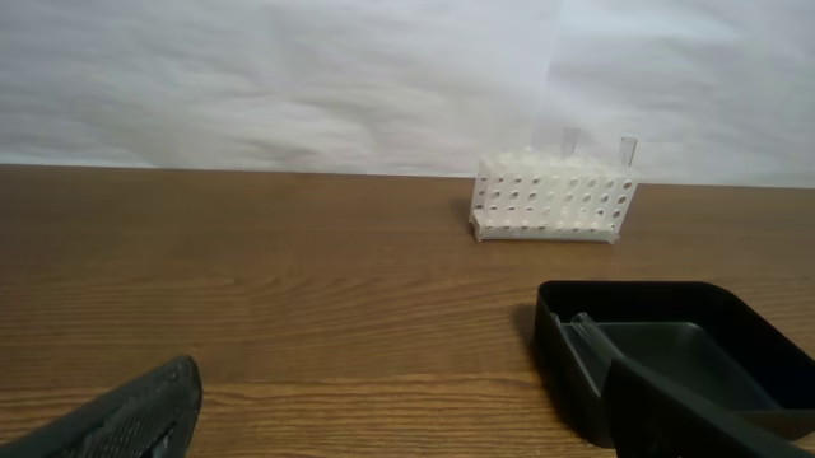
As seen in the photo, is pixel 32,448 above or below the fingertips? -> Below.
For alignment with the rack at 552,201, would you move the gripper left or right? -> right
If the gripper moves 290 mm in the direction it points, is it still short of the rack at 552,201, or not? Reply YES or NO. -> YES.
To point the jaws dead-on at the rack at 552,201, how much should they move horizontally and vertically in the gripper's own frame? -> Right 165 mm; down 107 mm.
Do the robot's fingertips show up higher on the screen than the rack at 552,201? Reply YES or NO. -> NO.
